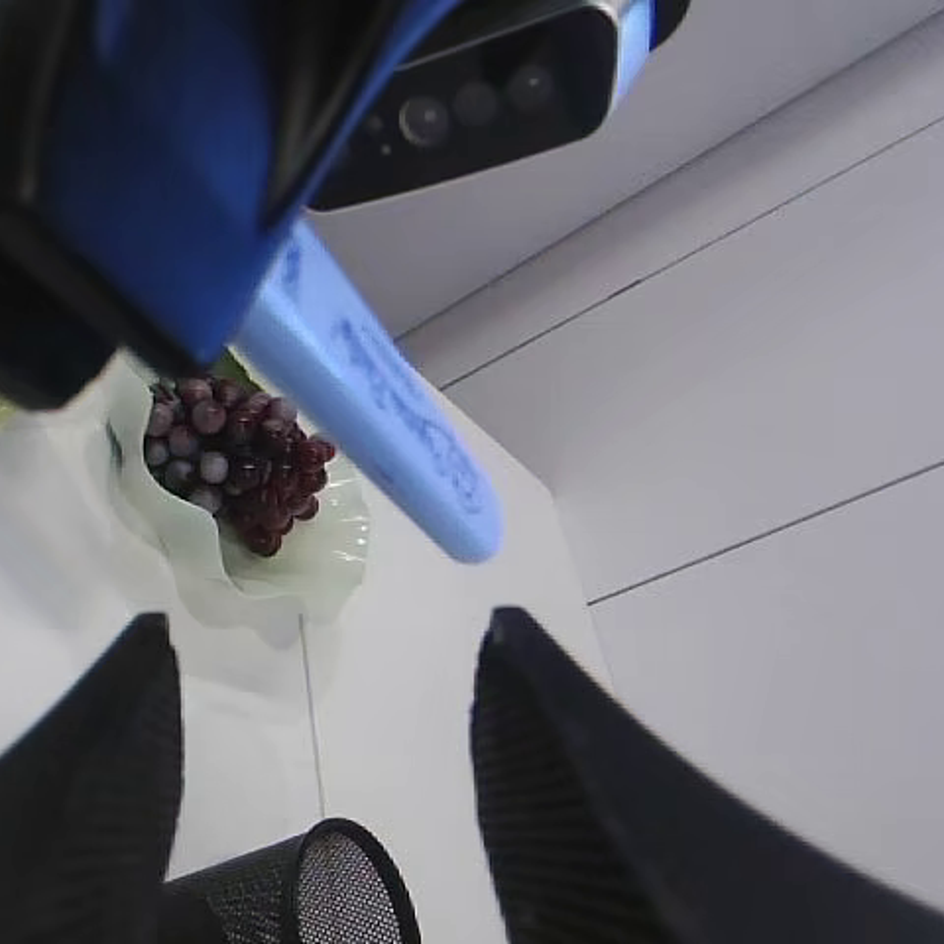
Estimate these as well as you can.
the holder seen at [290, 885] alignment move from the gripper axis	left 0.01 meters, down 0.22 meters
fingertips to the holder seen at [290, 885] along approach axis	0.15 meters
